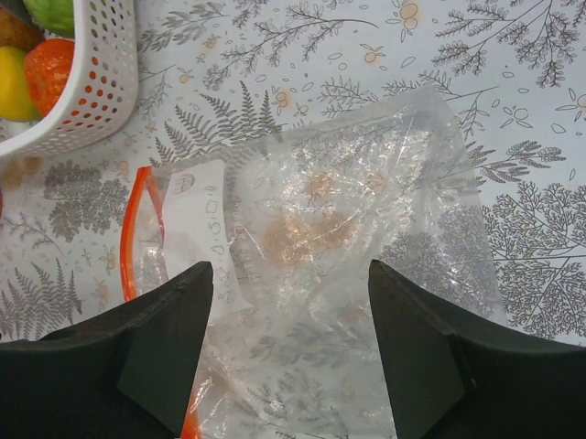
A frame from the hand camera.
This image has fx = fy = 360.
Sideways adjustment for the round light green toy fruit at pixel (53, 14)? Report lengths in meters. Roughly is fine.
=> It's 0.22 m left.
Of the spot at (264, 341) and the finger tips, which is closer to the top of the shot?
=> The finger tips are closer to the top edge than the spot at (264, 341).
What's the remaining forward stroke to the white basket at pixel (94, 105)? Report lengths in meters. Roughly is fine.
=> About 0.19 m along the axis.
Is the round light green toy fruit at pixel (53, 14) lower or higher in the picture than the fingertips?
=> In the picture, the round light green toy fruit at pixel (53, 14) appears higher than the fingertips.
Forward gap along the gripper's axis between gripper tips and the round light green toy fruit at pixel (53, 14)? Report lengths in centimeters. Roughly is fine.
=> Roughly 27 cm.
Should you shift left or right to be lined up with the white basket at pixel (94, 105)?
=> It's left for the white basket at pixel (94, 105).
